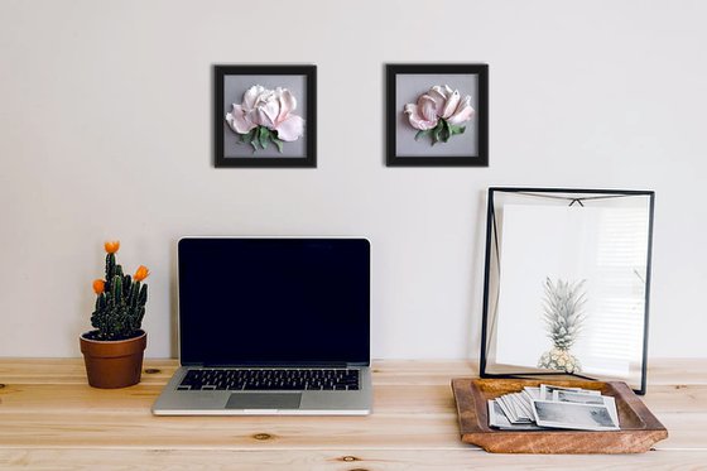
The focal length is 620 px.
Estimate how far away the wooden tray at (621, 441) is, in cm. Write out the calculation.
Edges: (457, 425), (663, 425)
Actual span ≈ 35.1 cm
Span in the image = 663 − 457 = 206 px
Depth = focal length × actual span / span in the image = 620 × 35.1 / 206 = 105.6 cm
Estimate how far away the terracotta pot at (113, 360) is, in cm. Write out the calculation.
Edges: (79, 346), (146, 346)
Actual span ≈ 14.2 cm
Span in the image = 146 − 79 = 67 px
Depth = focal length × actual span / span in the image = 620 × 14.2 / 67 = 131.4 cm
